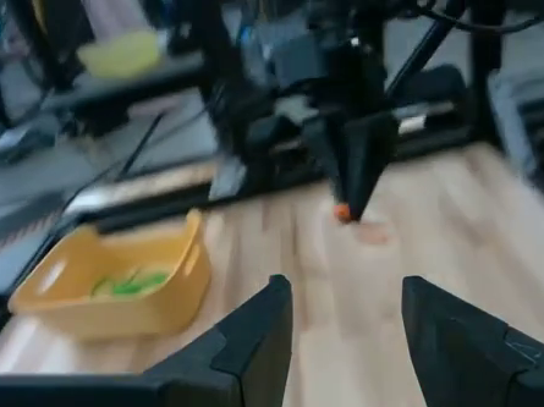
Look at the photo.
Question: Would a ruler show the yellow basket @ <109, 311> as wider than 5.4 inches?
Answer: yes

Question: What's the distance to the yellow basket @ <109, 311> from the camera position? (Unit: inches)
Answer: 16.1 inches

